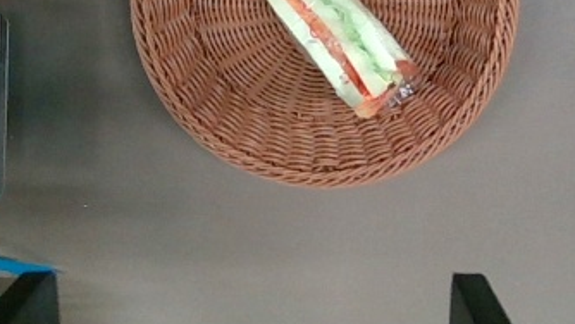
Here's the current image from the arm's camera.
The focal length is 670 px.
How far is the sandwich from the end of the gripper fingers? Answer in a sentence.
From the fingertips, the distance to the sandwich comes to 31.9cm.

